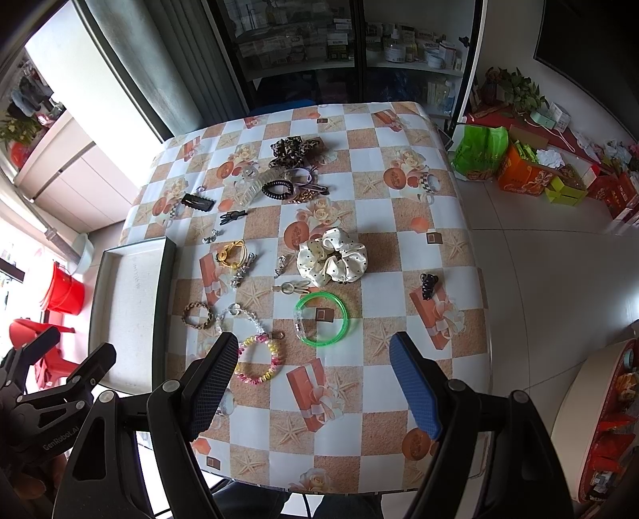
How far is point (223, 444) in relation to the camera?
11.27 inches

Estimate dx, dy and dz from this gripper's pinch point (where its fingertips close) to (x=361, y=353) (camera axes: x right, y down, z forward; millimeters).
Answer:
(64, 72, 184)

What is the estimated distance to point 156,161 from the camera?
0.54 metres

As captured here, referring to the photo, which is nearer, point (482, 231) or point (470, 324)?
point (470, 324)

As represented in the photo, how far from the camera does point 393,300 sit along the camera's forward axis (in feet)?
1.09

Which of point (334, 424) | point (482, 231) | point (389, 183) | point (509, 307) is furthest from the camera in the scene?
point (482, 231)

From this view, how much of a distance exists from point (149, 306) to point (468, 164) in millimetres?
1298

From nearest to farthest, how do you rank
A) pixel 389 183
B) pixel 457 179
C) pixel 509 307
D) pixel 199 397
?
pixel 199 397 → pixel 389 183 → pixel 509 307 → pixel 457 179

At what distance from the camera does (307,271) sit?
34.3 centimetres

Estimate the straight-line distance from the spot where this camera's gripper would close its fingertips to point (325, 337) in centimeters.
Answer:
20.7

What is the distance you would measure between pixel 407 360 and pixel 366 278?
0.26 metres

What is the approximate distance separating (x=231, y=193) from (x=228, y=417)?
39.8cm

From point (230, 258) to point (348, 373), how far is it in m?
0.26

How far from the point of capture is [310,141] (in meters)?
0.43

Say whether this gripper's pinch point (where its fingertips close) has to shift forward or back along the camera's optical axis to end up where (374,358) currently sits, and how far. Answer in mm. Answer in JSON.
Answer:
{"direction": "forward", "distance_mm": 179}

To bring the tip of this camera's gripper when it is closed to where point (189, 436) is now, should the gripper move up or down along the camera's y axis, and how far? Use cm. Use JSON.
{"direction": "down", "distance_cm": 2.0}

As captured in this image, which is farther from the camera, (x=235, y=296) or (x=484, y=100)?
(x=484, y=100)

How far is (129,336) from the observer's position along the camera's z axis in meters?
0.36

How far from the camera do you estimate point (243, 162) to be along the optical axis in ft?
1.56

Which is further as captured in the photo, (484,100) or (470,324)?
(484,100)

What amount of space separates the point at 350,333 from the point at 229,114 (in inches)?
32.46

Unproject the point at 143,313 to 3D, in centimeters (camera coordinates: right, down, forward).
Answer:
(-31.6, 7.7, 37.5)

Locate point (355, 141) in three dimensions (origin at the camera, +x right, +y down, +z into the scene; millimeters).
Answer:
(87, -271, 452)

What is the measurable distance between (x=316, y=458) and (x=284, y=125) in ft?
2.14

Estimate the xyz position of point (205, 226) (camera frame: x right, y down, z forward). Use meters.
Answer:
(-0.204, -0.087, 0.428)

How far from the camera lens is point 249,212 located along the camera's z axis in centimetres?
42.3

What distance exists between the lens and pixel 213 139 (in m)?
0.53
